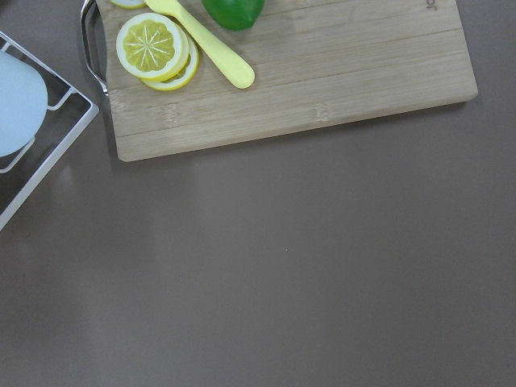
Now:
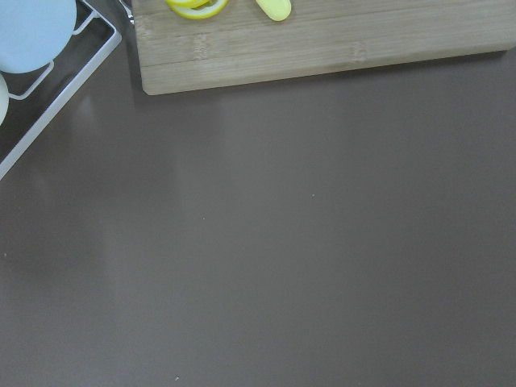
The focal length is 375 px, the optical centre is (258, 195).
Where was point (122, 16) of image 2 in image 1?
[98, 90]
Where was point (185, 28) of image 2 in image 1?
[156, 99]
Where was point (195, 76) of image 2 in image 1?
[167, 143]
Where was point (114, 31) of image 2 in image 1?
[91, 105]
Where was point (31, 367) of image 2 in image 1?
out of view
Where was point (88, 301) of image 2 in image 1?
[69, 365]
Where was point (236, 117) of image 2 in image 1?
[208, 178]
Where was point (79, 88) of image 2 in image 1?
[59, 158]
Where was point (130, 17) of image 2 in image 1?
[105, 91]
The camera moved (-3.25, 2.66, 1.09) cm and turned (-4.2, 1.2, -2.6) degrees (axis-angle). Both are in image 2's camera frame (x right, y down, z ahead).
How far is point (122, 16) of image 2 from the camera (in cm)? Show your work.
Match in image 1: (98, 90)
Lens distortion: small
Without the rotation = (98, 90) rotated by (4.2, -1.2, 2.6) degrees = (90, 51)
Shift in y = 51 - 16 = 35 px
Pixels from centre = 51 - 195 = -144 px
Depth = (focal length * move down - pixels from centre * move ahead) / shift = (375 * 2.66 - (-144) * 1.09) / 35 = (997.5 - (-156.96)) / 35 = 1154.46 / 35 = 33.0 cm
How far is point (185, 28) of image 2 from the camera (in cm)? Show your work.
Match in image 1: (156, 99)
Lens distortion: small
Without the rotation = (156, 99) rotated by (4.2, -1.2, 2.6) degrees = (150, 64)
Shift in y = 64 - 28 = 36 px
Pixels from centre = 64 - 195 = -131 px
Depth = (focal length * move down - pixels from centre * move ahead) / shift = (375 * 2.66 - (-131) * 1.09) / 36 = (997.5 - (-142.79)) / 36 = 1140.29 / 36 = 31.7 cm
